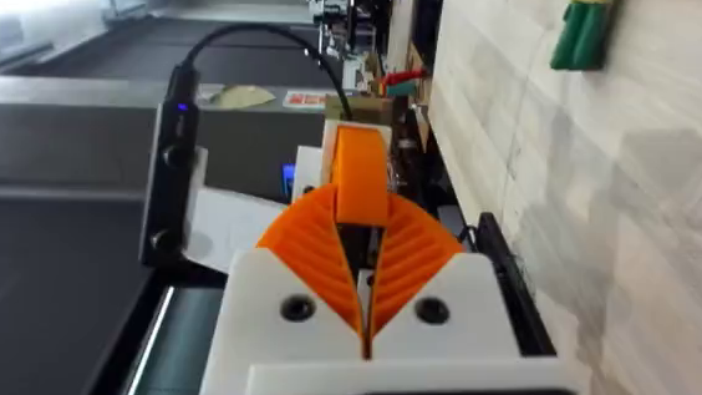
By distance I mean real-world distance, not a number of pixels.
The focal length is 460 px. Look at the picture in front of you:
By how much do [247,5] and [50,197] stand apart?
397.6 cm

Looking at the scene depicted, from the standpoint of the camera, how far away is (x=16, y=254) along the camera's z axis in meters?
2.275

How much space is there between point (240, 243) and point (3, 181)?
279.2 centimetres

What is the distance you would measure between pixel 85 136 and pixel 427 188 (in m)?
2.146

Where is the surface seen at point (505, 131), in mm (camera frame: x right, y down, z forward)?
(151, -65, 447)

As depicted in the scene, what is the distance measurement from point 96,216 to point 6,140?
0.576m

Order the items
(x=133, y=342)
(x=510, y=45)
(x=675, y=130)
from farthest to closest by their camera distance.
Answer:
1. (x=133, y=342)
2. (x=510, y=45)
3. (x=675, y=130)

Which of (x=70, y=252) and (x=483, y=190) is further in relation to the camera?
(x=70, y=252)

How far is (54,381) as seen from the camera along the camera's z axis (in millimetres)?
1830

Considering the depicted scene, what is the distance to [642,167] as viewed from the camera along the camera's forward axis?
0.801 feet

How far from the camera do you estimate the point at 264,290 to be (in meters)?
0.123

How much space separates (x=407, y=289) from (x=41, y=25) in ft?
16.434

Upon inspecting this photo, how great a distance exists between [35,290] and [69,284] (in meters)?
0.137

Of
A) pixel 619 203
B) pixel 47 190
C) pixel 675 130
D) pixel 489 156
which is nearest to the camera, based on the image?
pixel 675 130

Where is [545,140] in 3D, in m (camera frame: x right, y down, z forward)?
(0.153, -0.045, 0.360)

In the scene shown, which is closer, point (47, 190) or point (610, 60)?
point (610, 60)

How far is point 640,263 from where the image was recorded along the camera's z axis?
24.4 cm

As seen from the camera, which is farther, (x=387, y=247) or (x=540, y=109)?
(x=540, y=109)

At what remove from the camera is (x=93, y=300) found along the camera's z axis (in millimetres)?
2119

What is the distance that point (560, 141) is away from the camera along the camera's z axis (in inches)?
13.25

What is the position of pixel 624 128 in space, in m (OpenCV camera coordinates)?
(0.156, -0.039, 0.261)

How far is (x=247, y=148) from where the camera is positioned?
2.287 metres

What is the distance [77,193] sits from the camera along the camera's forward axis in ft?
8.072
